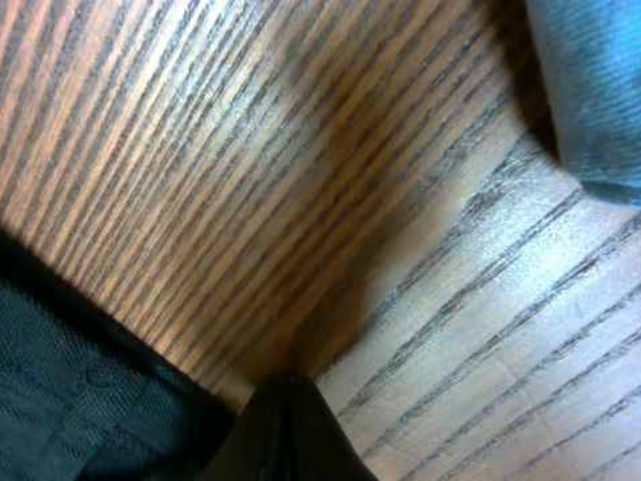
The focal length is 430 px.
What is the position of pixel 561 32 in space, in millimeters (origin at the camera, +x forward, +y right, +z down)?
(54, 29, -25)

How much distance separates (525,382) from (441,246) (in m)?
0.037

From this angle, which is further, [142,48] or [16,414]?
[16,414]

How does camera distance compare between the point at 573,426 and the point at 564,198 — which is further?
the point at 573,426

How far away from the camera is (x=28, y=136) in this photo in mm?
76

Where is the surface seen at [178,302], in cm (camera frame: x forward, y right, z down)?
(9.0, -3.0, 1.3)

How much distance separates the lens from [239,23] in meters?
0.067

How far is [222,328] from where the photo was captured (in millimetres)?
92

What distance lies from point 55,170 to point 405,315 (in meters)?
0.074

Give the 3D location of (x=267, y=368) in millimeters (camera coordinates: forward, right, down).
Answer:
(96, -12, 28)

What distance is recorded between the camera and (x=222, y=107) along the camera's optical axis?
0.073 m

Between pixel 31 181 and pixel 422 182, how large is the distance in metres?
0.074

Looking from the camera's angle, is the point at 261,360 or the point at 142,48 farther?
the point at 261,360

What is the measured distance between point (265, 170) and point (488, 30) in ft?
0.135

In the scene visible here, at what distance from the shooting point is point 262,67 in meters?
0.070

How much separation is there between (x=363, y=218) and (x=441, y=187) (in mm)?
14

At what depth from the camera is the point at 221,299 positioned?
89 millimetres

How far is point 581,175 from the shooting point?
6.3 centimetres

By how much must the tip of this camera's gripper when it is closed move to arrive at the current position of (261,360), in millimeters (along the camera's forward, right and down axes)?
(0, -5, -8)

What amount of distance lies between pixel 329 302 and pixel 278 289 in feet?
0.035

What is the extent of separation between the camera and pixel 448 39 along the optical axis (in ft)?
0.220

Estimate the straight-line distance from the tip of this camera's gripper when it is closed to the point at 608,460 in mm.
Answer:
73

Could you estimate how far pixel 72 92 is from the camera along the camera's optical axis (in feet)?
0.239

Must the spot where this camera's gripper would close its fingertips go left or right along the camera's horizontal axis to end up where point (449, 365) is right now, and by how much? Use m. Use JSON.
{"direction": "right", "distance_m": 0.035}
